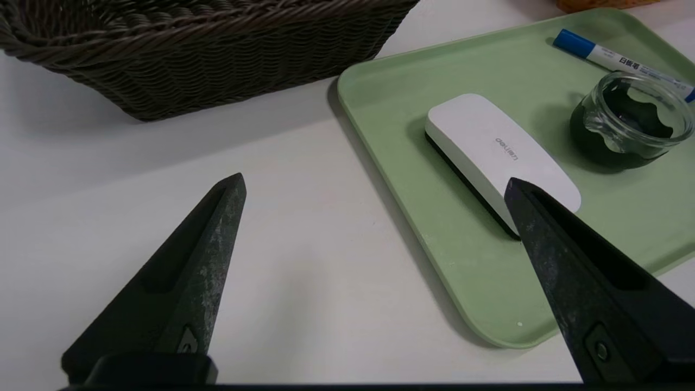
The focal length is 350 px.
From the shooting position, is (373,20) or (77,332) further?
(373,20)

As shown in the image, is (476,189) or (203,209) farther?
(476,189)

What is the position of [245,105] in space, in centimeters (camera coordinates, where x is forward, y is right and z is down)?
(31.1, -9.1, -8.3)

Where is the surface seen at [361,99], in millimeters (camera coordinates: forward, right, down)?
(322, 14, -91)

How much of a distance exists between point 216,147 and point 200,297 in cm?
22.5

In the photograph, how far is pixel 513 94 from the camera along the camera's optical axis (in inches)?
13.44

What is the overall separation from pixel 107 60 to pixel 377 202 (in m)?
0.195

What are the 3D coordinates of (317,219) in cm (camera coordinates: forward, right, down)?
(26.1, -2.2, 1.5)

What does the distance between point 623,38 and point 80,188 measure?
0.570m

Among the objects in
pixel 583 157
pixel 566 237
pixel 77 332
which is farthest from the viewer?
pixel 583 157

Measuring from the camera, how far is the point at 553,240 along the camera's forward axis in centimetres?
9.4

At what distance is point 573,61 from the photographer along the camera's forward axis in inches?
14.74

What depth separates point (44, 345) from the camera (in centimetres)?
20.6

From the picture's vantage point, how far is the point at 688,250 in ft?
0.876

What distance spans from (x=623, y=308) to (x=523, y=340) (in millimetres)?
181

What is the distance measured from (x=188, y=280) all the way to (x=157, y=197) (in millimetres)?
212

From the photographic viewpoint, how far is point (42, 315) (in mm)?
214

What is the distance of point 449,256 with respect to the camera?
25.2 cm

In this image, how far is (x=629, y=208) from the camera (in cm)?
28.4

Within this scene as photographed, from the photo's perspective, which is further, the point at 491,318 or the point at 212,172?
the point at 212,172

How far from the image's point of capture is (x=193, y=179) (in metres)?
0.270

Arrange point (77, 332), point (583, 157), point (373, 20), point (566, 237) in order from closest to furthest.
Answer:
point (566, 237)
point (77, 332)
point (373, 20)
point (583, 157)

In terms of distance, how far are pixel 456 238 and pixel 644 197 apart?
174 millimetres
